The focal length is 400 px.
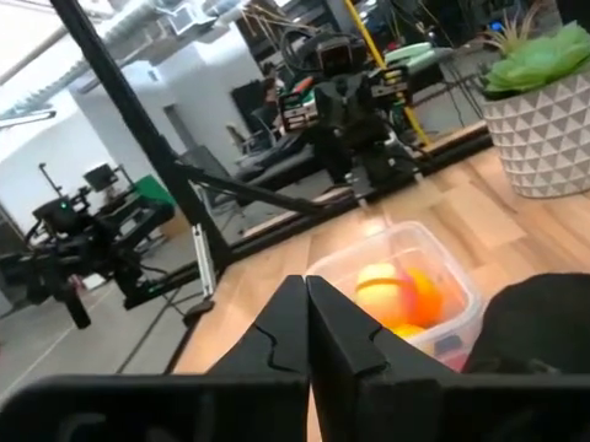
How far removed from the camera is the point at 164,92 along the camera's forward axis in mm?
4898

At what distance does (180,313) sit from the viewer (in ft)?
2.408

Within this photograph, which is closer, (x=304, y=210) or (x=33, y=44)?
(x=304, y=210)

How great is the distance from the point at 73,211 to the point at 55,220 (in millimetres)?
37

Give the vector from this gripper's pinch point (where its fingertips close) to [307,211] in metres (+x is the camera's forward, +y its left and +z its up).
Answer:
(0.681, -0.020, 0.038)

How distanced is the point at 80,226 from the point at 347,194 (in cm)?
56.3

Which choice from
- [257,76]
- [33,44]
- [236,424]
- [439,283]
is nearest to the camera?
[236,424]

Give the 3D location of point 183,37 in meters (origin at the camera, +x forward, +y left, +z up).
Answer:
(4.822, 1.376, 2.267)

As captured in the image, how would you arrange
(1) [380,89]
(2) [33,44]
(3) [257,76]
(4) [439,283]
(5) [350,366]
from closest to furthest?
1. (5) [350,366]
2. (4) [439,283]
3. (1) [380,89]
4. (2) [33,44]
5. (3) [257,76]

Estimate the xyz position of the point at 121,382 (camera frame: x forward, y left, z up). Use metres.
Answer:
(0.033, 0.015, -0.014)

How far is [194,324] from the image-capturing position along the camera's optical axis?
648 mm

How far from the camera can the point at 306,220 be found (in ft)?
2.604

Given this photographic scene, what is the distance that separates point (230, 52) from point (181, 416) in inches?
214.06

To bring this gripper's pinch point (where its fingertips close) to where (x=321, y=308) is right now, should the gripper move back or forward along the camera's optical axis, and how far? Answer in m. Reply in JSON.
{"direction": "back", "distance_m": 0.025}

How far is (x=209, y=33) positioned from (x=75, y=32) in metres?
4.679

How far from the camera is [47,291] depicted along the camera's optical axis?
76.2cm

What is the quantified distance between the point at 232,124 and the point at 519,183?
4901 mm

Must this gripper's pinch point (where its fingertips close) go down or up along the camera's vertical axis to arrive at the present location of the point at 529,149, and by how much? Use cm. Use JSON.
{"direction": "up", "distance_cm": 10.1}

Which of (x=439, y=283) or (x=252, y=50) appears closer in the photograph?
(x=439, y=283)

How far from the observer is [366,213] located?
725mm

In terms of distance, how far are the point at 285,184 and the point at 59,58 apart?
437.3 cm

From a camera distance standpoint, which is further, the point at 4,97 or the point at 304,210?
the point at 4,97

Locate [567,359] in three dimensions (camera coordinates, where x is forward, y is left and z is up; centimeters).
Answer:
(22.2, -14.8, -7.6)

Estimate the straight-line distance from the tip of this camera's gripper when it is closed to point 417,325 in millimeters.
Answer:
250

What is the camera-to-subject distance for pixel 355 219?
0.721m

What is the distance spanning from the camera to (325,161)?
48.34 inches

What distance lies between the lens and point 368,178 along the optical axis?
2.568 ft
